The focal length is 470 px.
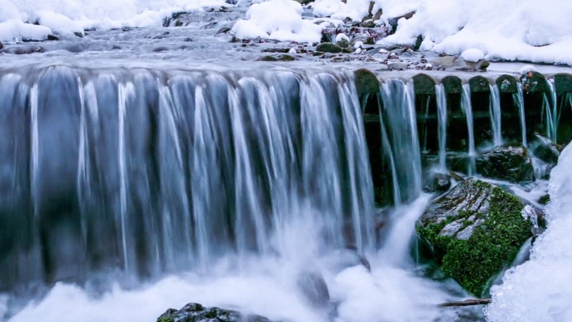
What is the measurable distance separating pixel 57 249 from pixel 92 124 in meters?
1.05

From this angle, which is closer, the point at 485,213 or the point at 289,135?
the point at 485,213

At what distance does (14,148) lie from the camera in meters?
3.65

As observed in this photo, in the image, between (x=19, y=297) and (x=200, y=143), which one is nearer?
(x=19, y=297)

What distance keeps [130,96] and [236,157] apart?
3.48 ft

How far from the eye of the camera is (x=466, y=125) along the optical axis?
16.2 ft

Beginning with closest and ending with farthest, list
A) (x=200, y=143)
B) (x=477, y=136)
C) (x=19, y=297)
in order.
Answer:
(x=19, y=297)
(x=200, y=143)
(x=477, y=136)

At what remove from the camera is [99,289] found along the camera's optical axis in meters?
3.58

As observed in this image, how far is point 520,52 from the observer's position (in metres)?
7.05

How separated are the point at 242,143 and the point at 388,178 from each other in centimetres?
150

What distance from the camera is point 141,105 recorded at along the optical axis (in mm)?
4047

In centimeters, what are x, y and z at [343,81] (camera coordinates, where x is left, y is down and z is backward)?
(-56, -78, -464)

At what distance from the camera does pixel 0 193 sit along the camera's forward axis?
141 inches

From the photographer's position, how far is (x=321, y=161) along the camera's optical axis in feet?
14.7

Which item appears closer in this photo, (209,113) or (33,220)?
(33,220)

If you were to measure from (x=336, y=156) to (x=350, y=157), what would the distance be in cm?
15

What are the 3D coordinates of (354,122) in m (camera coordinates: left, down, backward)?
(-0.66, -0.38, -4.58)

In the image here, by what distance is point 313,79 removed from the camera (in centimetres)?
464

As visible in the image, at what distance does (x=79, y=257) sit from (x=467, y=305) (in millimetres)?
2910

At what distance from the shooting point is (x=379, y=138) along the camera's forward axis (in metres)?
4.74

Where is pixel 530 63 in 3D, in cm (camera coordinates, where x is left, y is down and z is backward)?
(-351, -140, -689)

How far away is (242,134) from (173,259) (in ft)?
4.16

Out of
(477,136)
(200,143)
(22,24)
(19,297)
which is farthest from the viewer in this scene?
(22,24)
